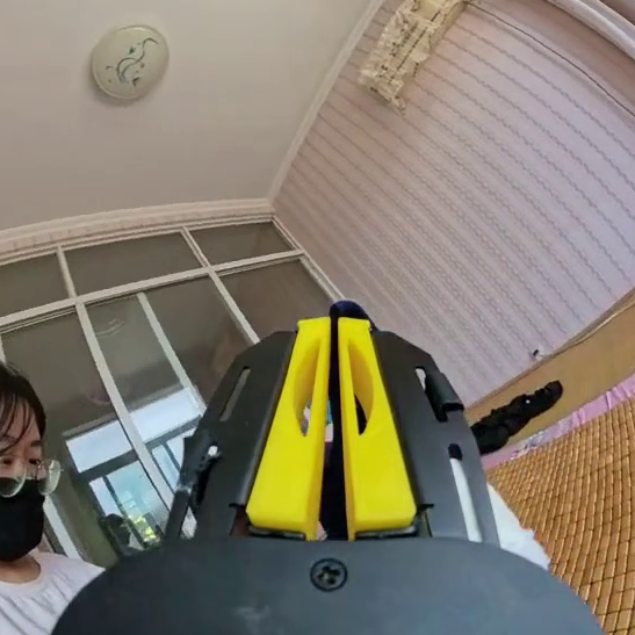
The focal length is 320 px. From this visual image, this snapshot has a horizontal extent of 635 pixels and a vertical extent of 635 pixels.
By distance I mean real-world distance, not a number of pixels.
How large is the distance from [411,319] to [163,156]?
2206mm

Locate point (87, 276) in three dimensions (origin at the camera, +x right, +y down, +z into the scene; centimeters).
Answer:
(-157.3, -27.7, 190.3)

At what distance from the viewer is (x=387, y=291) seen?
2.58 m

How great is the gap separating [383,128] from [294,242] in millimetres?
1313

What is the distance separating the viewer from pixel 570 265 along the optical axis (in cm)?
165.2

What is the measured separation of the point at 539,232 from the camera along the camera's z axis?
1.72 metres

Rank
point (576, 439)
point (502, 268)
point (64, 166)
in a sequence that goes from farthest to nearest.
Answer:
point (502, 268)
point (64, 166)
point (576, 439)

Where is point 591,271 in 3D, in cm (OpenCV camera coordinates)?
(170.2, -29.3, 157.4)

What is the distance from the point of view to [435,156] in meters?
1.96

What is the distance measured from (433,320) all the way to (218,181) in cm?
204.1

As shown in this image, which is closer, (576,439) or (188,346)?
(576,439)

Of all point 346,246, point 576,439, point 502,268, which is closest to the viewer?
point 576,439

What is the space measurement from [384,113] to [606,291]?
1.93 meters

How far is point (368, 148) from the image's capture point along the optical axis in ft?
7.32

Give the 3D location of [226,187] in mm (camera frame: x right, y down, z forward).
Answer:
(-770, -1091, 2564)

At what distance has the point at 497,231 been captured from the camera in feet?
6.21

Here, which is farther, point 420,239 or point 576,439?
point 420,239

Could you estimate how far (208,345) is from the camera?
2135mm

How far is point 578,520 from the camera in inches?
22.77

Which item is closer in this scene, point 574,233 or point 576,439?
point 576,439

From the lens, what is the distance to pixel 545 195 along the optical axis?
162.1 cm

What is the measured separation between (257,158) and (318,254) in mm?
991

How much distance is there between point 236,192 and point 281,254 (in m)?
0.69
